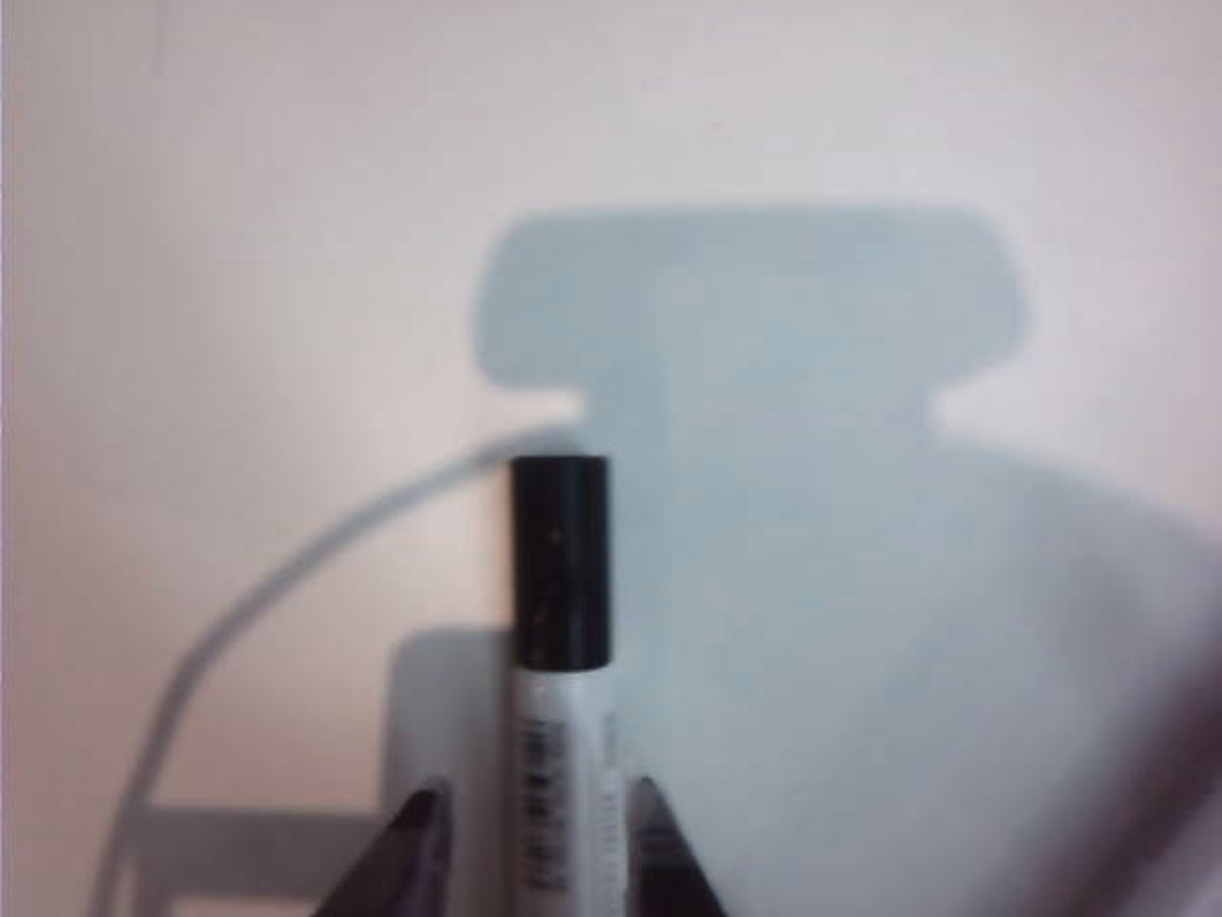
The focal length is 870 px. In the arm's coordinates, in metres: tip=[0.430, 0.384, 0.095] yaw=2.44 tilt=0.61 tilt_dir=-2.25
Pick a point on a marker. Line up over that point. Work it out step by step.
Marker: pixel (558, 633)
Spot straight below the gripper: (564, 728)
Offset right in the picture ≈ -0.001 m
Offset up in the picture ≈ 0.014 m
Picture right, in the arm's axes = (cos(yaw), sin(yaw)) = (cos(2.44), sin(2.44)) = (-0.764, 0.645)
Picture up, in the arm's axes = (-sin(yaw), cos(yaw)) = (-0.645, -0.764)
Move = offset right * picture right + offset up * picture up = -0.001 * (-0.764, 0.645) + 0.014 * (-0.645, -0.764) = (-0.008, -0.011) m
Goal = tip + move = (0.430, 0.384) + (-0.008, -0.011) = (0.422, 0.373) m
Length of the move = sqrt((-0.008)^2 + (-0.011)^2) = 0.014 m
Lined up already (within 0.02 m)? 0.014 < 0.02, so yes
